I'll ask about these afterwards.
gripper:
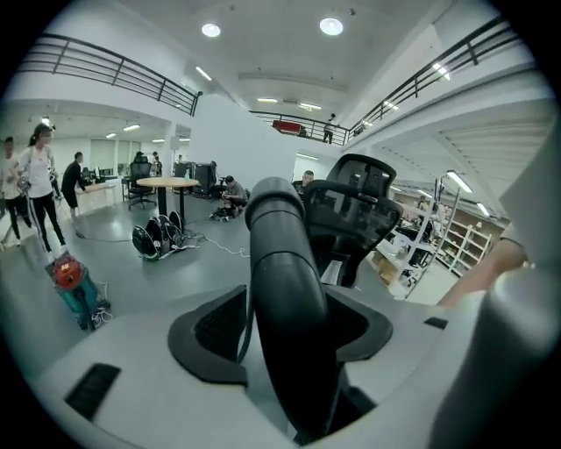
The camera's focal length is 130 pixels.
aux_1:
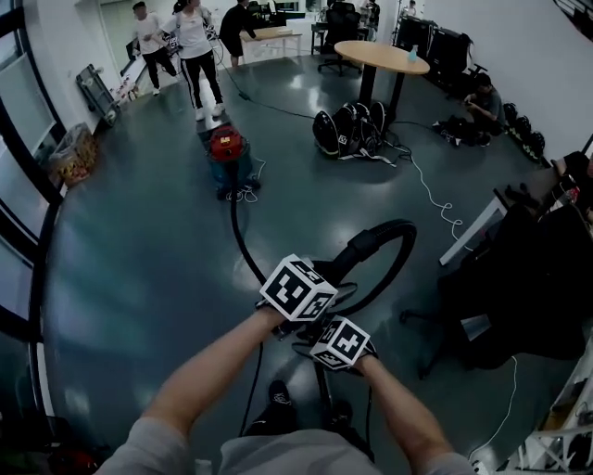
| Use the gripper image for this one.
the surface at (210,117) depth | 11.8ft |
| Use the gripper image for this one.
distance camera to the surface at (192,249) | 5.0ft |
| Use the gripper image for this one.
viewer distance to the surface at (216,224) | 7.9ft |
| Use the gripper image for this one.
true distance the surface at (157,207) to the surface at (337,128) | 23.2ft |
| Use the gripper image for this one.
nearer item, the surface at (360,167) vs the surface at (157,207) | the surface at (360,167) |
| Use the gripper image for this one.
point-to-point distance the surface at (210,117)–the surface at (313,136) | 14.0ft |
